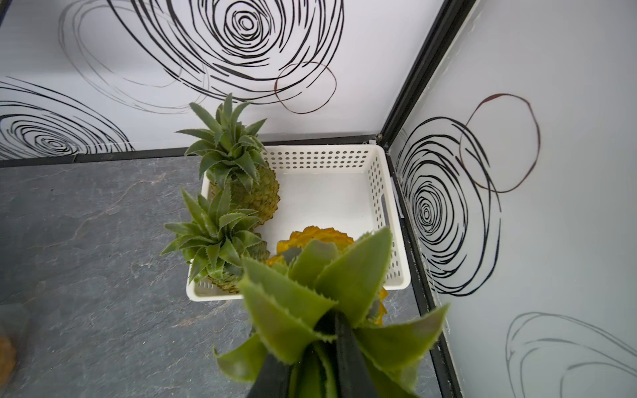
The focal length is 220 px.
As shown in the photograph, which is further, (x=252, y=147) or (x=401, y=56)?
(x=401, y=56)

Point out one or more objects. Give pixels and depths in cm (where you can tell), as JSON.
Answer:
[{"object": "pineapple", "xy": [317, 237]}, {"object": "basket", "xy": [321, 155], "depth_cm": 45.4}]

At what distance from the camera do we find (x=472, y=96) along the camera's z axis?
0.331 metres

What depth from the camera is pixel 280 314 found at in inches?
2.75

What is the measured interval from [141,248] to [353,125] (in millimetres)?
512

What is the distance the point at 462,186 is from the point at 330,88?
294mm

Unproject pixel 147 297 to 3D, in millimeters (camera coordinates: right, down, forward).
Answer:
(-292, 164, 393)

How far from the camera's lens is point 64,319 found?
1.223ft

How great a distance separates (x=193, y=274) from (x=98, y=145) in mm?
483

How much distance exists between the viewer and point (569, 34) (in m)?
0.215

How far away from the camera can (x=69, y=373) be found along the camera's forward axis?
0.345m

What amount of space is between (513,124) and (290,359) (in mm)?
354

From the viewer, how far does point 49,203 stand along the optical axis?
44.9 centimetres

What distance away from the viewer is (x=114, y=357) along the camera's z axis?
1.169 feet

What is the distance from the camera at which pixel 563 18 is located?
21.9 centimetres

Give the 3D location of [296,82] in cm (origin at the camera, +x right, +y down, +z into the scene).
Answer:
(-3.0, -20.7, 42.8)

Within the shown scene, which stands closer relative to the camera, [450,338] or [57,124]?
[450,338]

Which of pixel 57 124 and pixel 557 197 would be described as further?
pixel 57 124
